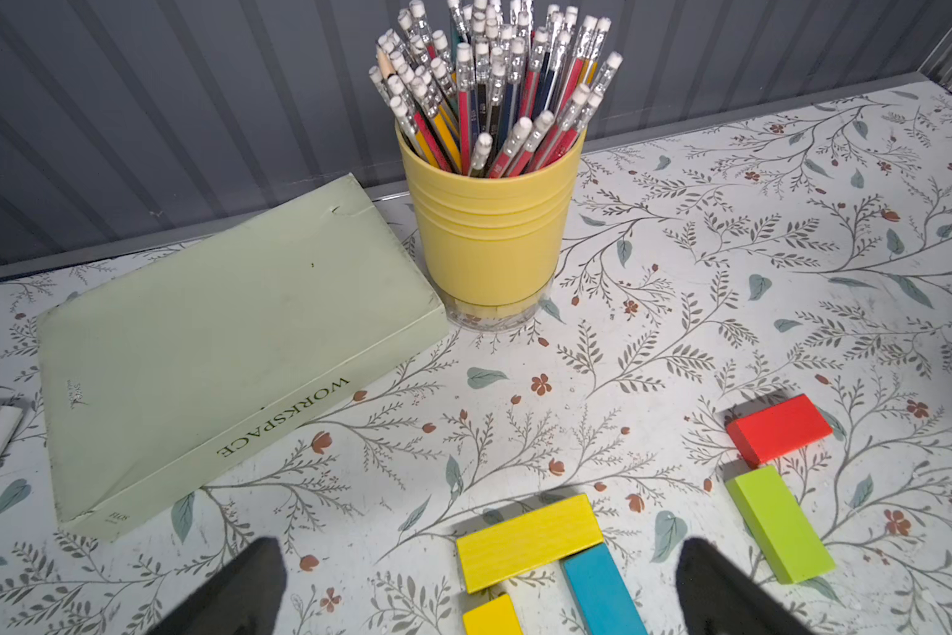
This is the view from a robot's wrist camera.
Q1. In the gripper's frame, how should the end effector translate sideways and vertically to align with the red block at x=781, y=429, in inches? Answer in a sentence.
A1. Move the gripper 8.3 inches to the right and 4.2 inches down.

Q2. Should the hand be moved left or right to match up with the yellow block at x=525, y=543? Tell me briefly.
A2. I'd say right.

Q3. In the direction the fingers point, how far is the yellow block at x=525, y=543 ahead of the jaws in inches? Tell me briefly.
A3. About 4.4 inches.

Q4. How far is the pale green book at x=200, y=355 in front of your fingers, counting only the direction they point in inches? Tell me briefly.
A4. Still 7.9 inches.

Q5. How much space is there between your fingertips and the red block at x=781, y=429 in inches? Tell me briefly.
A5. Distance is 11.3 inches.

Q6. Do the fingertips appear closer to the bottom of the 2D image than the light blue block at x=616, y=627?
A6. No.

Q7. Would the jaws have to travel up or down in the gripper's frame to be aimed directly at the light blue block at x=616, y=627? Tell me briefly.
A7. Go down.

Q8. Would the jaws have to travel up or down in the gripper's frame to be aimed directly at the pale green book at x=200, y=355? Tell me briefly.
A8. It's down in the gripper's frame.

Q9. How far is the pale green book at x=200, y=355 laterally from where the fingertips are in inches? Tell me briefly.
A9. Estimate: 8.0 inches to the left.

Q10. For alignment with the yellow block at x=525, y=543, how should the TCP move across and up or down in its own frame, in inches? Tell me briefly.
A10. Move 1.2 inches to the right and 5.7 inches down.

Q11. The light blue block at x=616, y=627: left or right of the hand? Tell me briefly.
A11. Right, judging by the image.

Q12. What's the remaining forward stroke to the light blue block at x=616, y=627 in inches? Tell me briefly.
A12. That'd be 2.9 inches.

